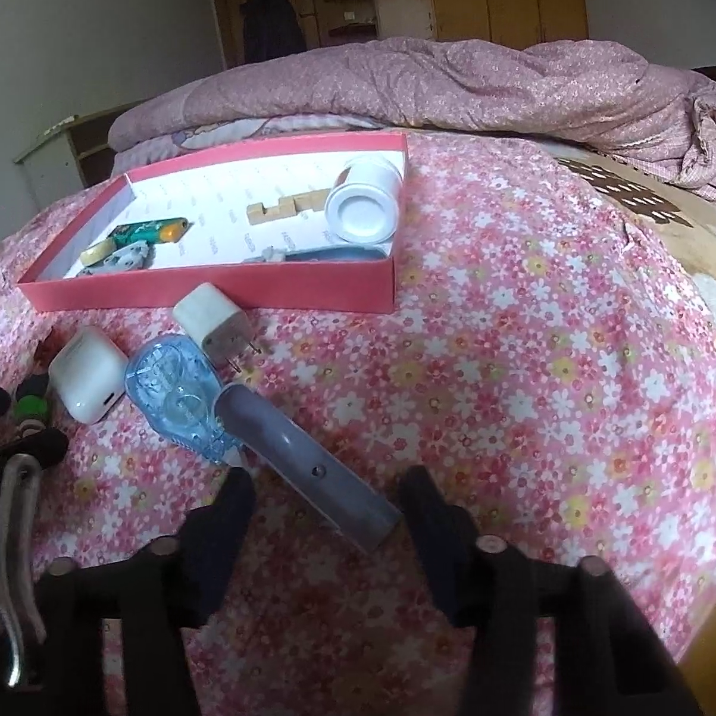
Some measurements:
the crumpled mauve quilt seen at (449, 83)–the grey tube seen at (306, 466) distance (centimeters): 77
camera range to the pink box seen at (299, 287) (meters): 0.16
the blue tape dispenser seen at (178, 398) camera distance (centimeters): 15
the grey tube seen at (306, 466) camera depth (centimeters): 12
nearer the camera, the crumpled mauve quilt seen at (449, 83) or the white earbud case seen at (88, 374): white earbud case
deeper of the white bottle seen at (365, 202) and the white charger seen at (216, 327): white bottle
